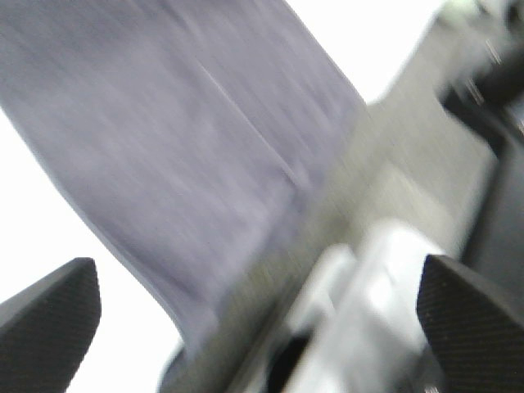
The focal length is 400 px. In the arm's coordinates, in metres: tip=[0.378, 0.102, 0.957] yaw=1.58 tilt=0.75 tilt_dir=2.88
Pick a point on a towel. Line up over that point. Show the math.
Towel: pixel (181, 123)
Where the gripper would land: (186, 312)
Error right in the image ≈ -0.016 m
Error up in the image ≈ 0.171 m
Image right, in the arm's axes = (cos(yaw), sin(yaw)) = (cos(1.58), sin(1.58)) = (-0.009, 1.000)
Image up, in the arm's axes = (-sin(yaw), cos(yaw)) = (-1.000, -0.009)
Move = error right × image right + error up × image up = -0.016 × (-0.009, 1.000) + 0.171 × (-1.000, -0.009) = (-0.171, -0.018) m
Target = tip + move = (0.378, 0.102) + (-0.171, -0.018) = (0.207, 0.084) m
Length of the move = √((-0.171)² + (-0.018)²) = 0.172 m
Already lined up (within 0.02 m)? 0.172 ≥ 0.02, so no
